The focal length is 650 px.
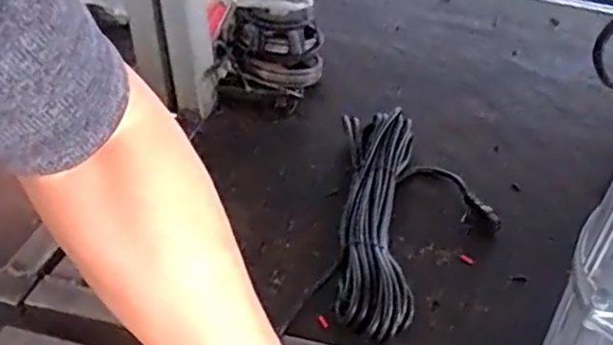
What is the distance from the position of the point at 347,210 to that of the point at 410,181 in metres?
0.133

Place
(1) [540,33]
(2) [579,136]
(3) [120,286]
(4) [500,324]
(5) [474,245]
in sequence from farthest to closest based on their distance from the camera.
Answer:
(1) [540,33] → (2) [579,136] → (5) [474,245] → (4) [500,324] → (3) [120,286]

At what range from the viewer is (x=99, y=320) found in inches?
26.63

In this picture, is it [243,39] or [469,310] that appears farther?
[243,39]

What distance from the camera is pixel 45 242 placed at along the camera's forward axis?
0.733m

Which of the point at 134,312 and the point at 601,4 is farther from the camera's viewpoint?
the point at 601,4

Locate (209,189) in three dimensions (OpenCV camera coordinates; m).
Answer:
(-0.060, 0.011, 0.424)

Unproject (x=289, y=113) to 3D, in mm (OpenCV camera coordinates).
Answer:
(-22, -84, 954)

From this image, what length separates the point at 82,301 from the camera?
2.272 feet

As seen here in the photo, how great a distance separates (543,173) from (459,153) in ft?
0.402

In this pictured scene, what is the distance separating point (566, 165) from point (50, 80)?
70.4cm

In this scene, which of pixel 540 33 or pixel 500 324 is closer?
pixel 500 324

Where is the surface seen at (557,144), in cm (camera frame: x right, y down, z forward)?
(35.8, -4.0, 89.3)

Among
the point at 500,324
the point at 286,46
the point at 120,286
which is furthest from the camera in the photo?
the point at 286,46

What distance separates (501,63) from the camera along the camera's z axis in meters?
1.075

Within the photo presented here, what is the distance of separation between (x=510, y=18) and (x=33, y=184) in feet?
3.479

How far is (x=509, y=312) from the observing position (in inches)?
26.52

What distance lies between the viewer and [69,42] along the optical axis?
32.3 centimetres

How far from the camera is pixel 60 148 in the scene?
0.353 m

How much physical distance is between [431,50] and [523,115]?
22.1cm

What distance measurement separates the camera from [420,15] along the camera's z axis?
1.193m

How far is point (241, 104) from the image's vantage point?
97.4 cm

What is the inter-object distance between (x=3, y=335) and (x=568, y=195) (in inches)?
26.00
